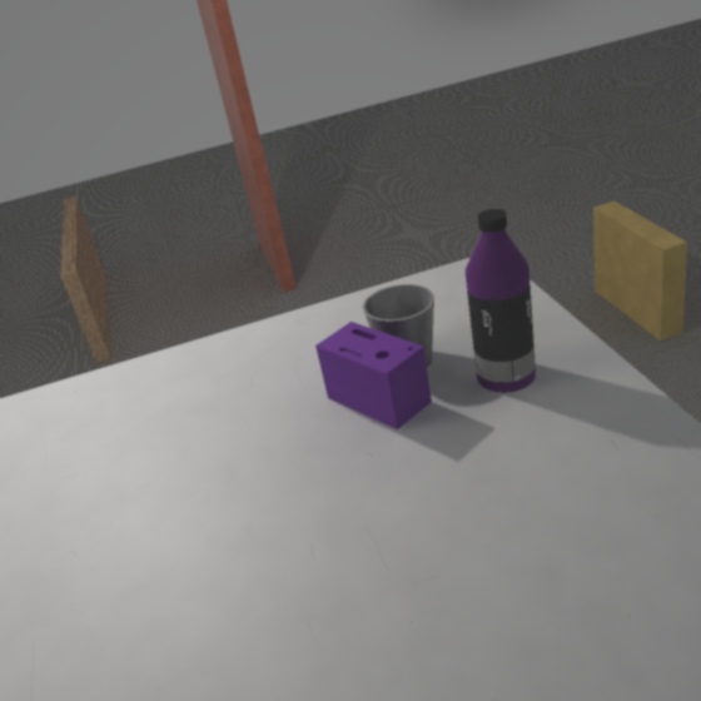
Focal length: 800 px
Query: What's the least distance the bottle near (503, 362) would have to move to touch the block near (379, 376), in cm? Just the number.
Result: 6.2
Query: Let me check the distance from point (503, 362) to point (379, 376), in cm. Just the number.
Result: 14.4
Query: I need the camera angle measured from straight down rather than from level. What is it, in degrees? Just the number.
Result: 58
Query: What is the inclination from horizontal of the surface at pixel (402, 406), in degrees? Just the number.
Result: 90
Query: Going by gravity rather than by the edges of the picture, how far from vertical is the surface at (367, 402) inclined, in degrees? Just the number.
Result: 0
